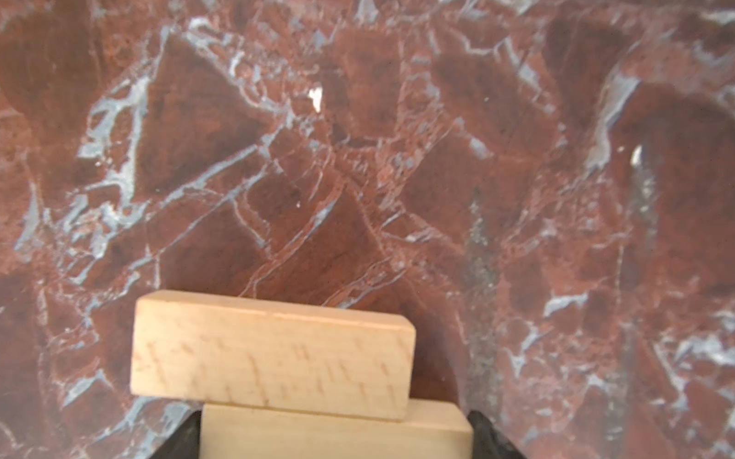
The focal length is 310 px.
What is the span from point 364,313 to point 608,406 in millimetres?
88

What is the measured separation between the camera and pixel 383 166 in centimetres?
10.0

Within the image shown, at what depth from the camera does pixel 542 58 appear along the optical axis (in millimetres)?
107

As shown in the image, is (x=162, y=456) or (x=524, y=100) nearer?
(x=162, y=456)

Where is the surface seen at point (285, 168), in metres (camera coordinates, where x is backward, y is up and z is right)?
(-0.095, 0.017, -0.026)

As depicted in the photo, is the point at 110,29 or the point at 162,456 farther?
the point at 110,29

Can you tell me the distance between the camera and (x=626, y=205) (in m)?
0.111

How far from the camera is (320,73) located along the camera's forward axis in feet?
0.319

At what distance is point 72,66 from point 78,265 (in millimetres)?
56

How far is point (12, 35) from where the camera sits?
0.276 feet

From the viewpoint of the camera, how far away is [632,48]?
4.39 inches

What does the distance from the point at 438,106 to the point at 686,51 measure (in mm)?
80

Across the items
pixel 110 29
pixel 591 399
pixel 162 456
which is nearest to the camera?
pixel 162 456

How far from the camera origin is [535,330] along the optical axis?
10.6 centimetres

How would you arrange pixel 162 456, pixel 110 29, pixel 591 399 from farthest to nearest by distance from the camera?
pixel 591 399 > pixel 110 29 > pixel 162 456

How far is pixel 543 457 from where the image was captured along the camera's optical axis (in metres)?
0.106

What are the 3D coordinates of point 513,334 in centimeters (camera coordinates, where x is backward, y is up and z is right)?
(-10.5, -3.2, 4.6)

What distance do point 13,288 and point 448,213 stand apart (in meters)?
0.137

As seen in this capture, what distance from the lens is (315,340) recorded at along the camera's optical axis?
0.269 feet

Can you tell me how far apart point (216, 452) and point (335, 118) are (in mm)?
96

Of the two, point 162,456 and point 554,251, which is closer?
point 162,456

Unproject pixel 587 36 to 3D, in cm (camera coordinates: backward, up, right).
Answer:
(-10.9, 5.6, 6.8)

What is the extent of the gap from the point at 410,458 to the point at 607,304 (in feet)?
0.260
